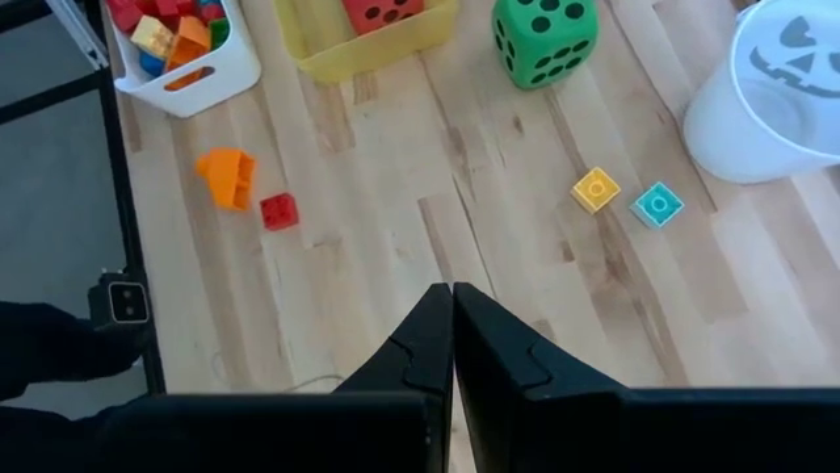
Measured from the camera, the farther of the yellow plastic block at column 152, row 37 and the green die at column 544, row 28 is the yellow plastic block.
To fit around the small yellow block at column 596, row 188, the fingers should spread 38 millimeters.
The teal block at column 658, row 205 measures 39 millimeters across.
